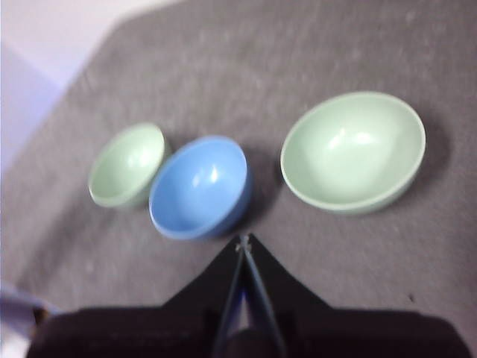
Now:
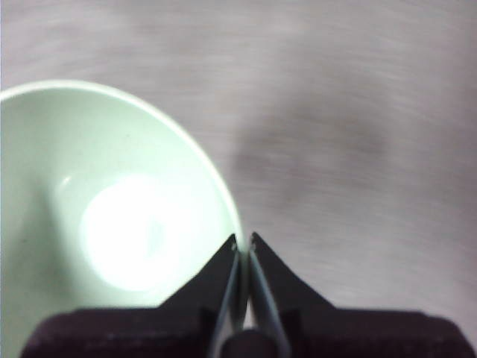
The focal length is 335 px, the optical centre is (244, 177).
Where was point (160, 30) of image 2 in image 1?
[257, 67]
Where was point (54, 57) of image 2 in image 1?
[182, 88]
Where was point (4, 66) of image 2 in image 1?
[146, 96]
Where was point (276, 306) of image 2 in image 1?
on the gripper
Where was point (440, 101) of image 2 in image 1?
[450, 86]
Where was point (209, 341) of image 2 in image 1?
on the gripper
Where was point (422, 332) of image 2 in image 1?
on the gripper
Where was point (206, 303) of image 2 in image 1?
on the gripper
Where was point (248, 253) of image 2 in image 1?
on the gripper
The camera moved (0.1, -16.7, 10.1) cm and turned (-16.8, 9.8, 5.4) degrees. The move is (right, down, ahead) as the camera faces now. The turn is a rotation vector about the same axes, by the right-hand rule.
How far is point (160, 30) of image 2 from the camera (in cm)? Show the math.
In image 1: (257, 67)
Lens distortion: small
Without the rotation = (257, 67) rotated by (16.8, -9.8, -5.4) degrees = (179, -58)
Disparity in y = -58 − 30 = -88 px
Pixels from centre = -58 − 177 = -235 px
Depth = (focal length × move down − pixels from centre × move ahead) ÷ disparity = (335 × (-16.7) − (-235) × 10.1) ÷ (-88) = (-5594.5 − (-2373.5)) ÷ (-88) = -3221 ÷ (-88) = 36.6 cm
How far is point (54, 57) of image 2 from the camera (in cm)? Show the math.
In image 1: (182, 88)
Lens distortion: small
Without the rotation = (182, 88) rotated by (16.8, -9.8, -5.4) degrees = (91, -28)
Disparity in y = -28 − 57 = -85 px
Pixels from centre = -28 − 177 = -205 px
Depth = (focal length × move down − pixels from centre × move ahead) ÷ disparity = (335 × (-16.7) − (-205) × 10.1) ÷ (-85) = (-5594.5 − (-2070.5)) ÷ (-85) = -3524 ÷ (-85) = 41.5 cm
